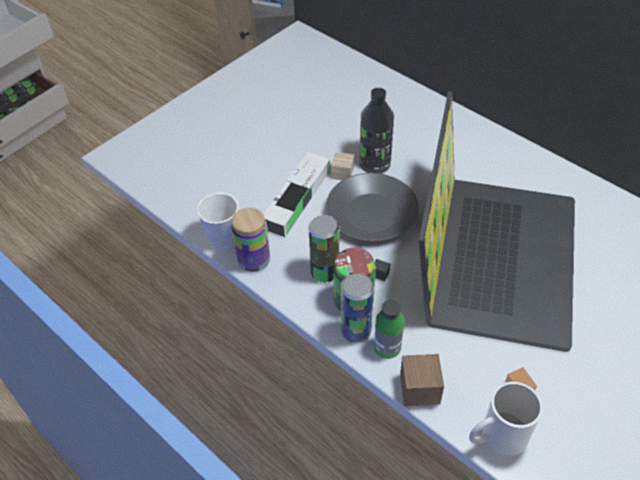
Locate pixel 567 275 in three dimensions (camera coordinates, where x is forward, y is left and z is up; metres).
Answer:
(1.330, -0.446, -0.064)

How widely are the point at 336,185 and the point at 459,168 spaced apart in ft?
0.870

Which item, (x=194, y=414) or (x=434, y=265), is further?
(x=194, y=414)

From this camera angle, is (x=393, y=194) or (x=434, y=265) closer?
(x=434, y=265)

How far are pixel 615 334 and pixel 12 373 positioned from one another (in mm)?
1108

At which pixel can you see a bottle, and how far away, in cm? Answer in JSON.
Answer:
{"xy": [389, 330], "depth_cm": 117.7}

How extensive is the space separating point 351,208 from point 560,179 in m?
0.433

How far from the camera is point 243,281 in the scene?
135.2cm

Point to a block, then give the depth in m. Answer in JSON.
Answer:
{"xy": [382, 269], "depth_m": 1.326}

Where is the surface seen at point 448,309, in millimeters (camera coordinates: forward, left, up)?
(1288, -224, -121)

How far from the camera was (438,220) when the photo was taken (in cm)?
126.7

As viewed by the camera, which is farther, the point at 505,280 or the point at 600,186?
the point at 600,186

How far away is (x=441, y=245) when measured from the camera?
52.80 inches

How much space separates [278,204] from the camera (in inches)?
56.06

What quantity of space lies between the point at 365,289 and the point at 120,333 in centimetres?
119.2

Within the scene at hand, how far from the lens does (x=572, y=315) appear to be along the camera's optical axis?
1.276 meters

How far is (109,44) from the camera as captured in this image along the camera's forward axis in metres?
3.063

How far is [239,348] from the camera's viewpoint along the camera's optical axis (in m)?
2.106

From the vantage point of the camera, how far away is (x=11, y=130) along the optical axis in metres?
2.506
